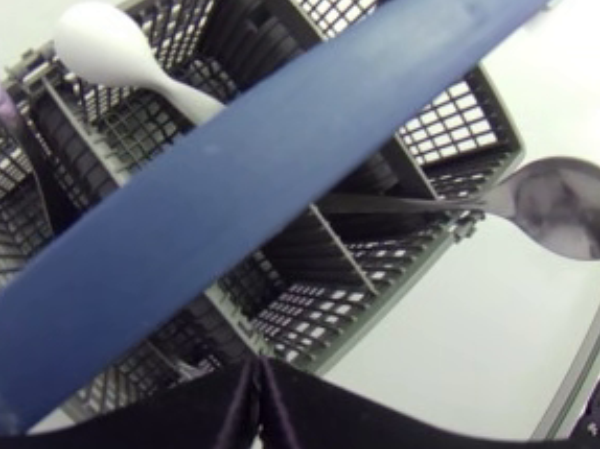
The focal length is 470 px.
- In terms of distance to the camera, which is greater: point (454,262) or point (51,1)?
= point (454,262)
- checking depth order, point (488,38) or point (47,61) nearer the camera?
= point (488,38)
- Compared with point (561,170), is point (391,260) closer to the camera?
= nope
